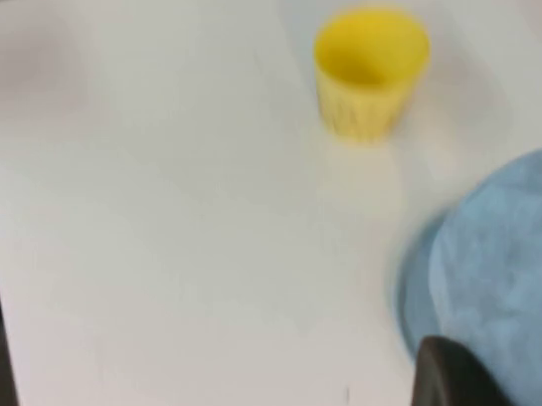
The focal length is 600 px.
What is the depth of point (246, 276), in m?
0.437
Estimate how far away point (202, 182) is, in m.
0.476
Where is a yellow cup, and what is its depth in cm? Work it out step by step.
Location: (372, 51)
Edge pixels: (331, 128), (392, 9)
Apparent span = √((392 − 331)² + (128 − 9)²) = 134 px
Actual span ≈ 9.4 cm
Distance from the camera = focal length × actual span ÷ apparent span = 600 × 9.4 ÷ 134 = 42.1 cm
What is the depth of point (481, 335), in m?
0.105
